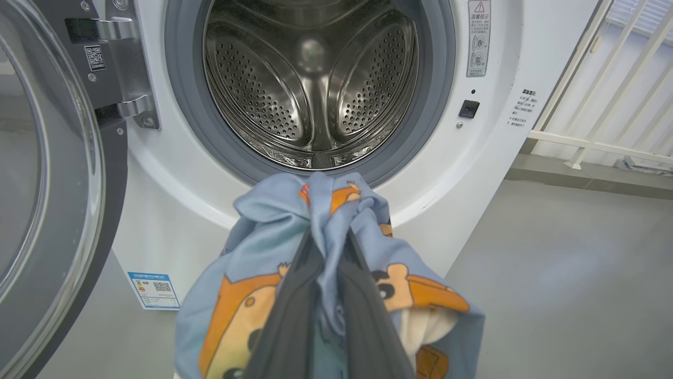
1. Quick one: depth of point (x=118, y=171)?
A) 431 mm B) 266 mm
B
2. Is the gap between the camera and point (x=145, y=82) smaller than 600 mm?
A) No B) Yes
B
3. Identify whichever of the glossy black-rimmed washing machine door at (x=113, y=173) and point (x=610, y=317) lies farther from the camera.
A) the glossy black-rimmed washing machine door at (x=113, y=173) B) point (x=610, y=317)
B
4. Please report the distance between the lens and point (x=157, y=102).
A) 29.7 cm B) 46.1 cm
A
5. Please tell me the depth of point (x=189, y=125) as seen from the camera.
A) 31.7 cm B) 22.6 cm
A
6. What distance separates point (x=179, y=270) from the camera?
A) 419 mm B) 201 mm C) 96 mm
A
